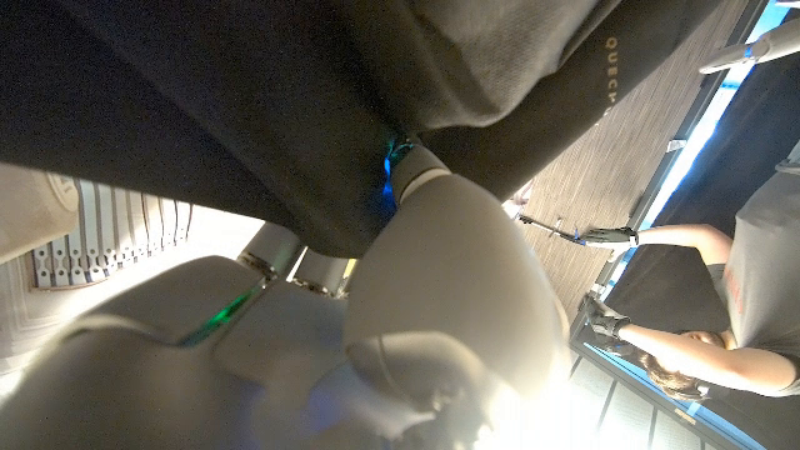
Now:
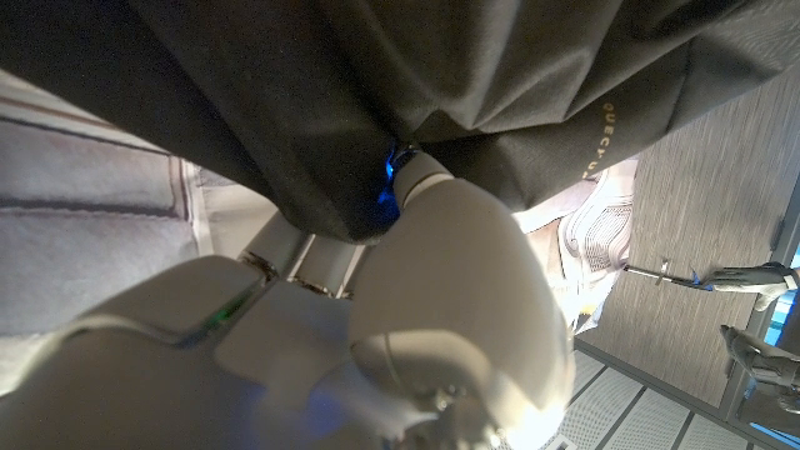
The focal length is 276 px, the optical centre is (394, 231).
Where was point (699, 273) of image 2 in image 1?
[580, 230]
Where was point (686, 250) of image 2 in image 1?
[576, 211]
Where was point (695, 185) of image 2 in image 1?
[595, 157]
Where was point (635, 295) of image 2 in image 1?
[532, 245]
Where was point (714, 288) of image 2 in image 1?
[586, 243]
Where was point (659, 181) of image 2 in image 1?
[570, 150]
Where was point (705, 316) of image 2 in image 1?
[575, 265]
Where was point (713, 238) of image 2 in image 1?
[595, 203]
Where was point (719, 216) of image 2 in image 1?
[604, 186]
